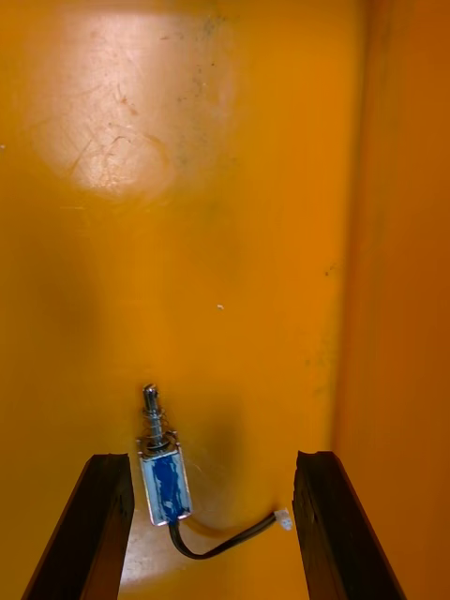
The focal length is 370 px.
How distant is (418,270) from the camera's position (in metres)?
0.128

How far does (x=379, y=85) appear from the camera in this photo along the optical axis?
13.8 cm

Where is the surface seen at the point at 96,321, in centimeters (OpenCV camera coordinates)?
(-4.2, 1.1, 13.0)

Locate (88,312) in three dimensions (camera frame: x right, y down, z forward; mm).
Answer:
(-44, 8, 128)

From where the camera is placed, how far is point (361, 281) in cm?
15.2

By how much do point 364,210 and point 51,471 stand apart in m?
0.157

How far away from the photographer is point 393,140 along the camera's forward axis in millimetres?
134

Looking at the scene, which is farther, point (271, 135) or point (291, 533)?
point (291, 533)

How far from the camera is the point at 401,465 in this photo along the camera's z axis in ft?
0.453

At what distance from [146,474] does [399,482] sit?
9.6 centimetres

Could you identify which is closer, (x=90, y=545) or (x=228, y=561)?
(x=90, y=545)

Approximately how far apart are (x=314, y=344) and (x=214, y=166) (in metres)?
0.086

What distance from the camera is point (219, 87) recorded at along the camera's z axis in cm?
12.7

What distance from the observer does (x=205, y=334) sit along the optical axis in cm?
14.4

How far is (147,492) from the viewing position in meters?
0.138

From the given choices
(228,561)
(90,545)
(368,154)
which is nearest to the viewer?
(90,545)

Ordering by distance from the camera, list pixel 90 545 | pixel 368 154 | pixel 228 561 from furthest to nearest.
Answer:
pixel 228 561 > pixel 368 154 > pixel 90 545

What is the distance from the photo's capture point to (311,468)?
9.3 cm

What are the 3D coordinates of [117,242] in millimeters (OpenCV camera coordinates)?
(-34, -17, 127)

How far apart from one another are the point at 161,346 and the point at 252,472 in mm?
75

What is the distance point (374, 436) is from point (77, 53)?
6.90 inches

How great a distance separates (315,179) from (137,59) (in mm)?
77

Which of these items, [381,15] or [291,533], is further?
[291,533]
